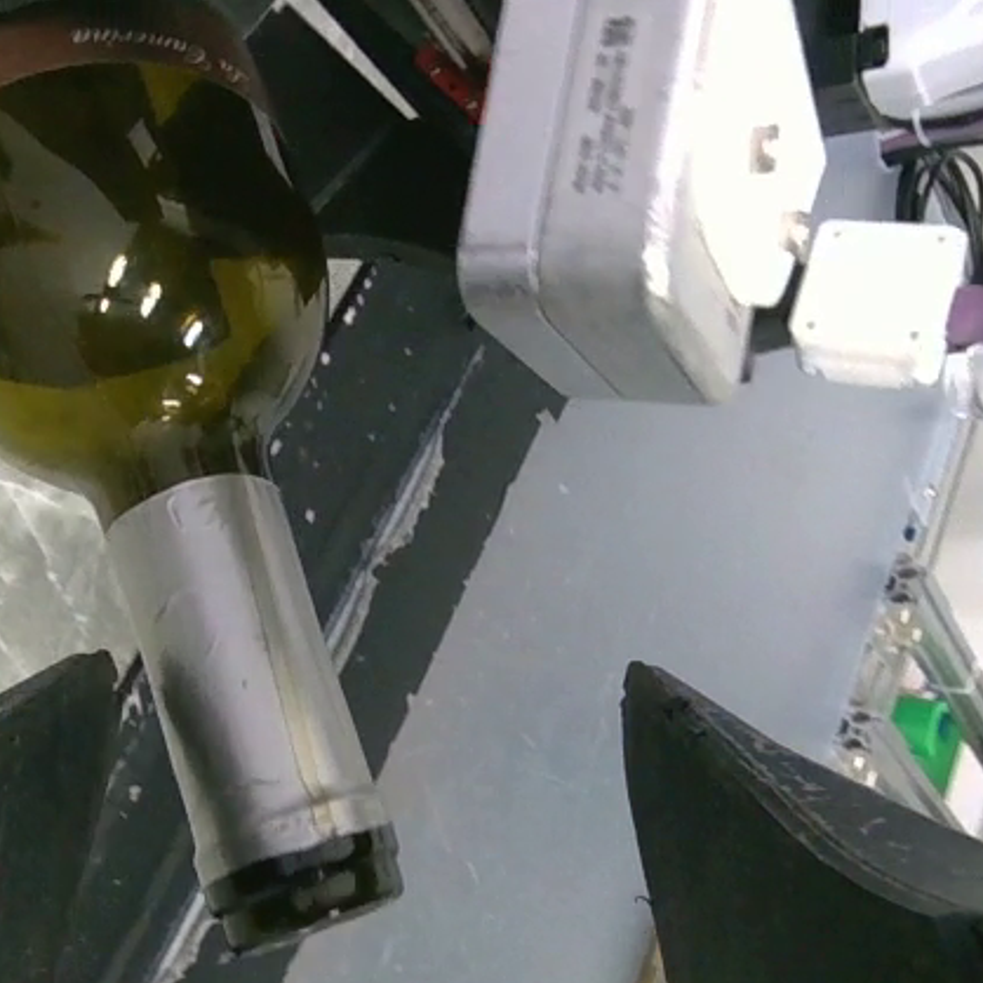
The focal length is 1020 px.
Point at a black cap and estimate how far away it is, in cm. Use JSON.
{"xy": [325, 885], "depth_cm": 13.6}
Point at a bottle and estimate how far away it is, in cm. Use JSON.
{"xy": [109, 269], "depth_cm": 15.5}
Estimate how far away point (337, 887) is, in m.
0.136
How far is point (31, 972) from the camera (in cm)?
11.8
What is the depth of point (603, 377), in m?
0.127
